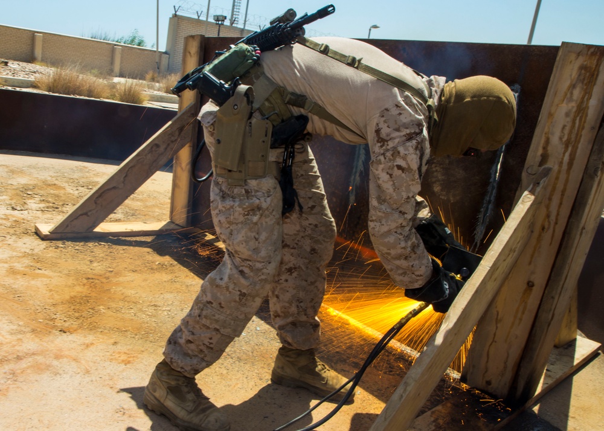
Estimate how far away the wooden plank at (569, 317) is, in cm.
305.7
